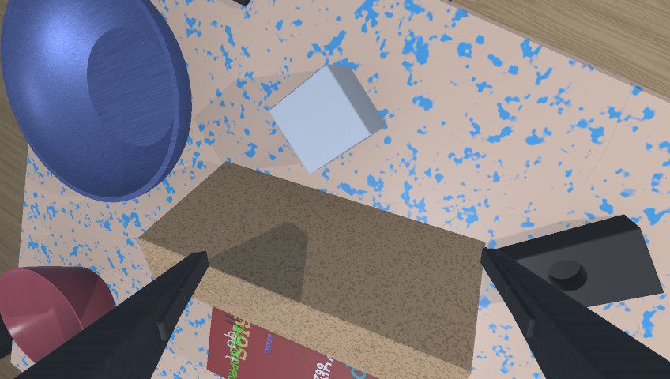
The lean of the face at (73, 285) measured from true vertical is 25 degrees.
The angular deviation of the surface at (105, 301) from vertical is 28 degrees.
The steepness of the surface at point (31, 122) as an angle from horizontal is 78 degrees.
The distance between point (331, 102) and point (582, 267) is 15.0 centimetres.
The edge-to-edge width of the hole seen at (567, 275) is 1.7 centimetres.
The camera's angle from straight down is 25 degrees.
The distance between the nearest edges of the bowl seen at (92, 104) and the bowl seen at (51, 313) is 8.5 centimetres.
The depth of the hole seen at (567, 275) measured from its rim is 1.2 centimetres.
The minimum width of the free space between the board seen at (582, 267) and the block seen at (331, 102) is 9.2 centimetres.
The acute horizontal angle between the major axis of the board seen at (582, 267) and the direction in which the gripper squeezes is 25 degrees.
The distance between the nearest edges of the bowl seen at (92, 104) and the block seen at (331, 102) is 5.6 centimetres.
